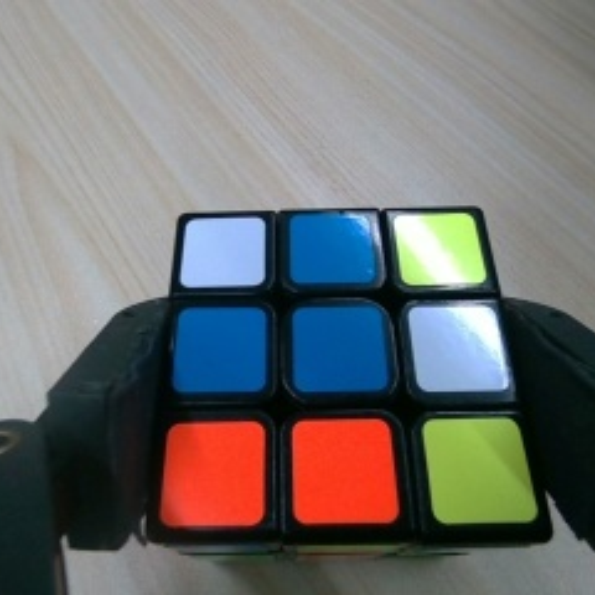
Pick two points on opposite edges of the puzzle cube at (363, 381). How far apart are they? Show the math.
Physical span ≈ 4.7 cm
Endpoints: (168, 388), (512, 377)
Apparent span = √((512 − 168)² + (388 − 377)²) = 344 px
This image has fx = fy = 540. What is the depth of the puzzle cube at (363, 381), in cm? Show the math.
Depth = focal length × physical span / apparent span = 540 × 4.7 / 344 = 7.4 cm
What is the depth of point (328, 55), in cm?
20.4
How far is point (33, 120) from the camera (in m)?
0.191
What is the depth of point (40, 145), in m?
0.186
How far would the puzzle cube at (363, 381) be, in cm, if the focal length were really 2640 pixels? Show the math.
Depth = focal length × physical span / apparent span = 2640 × 4.7 / 344 = 36.1 cm
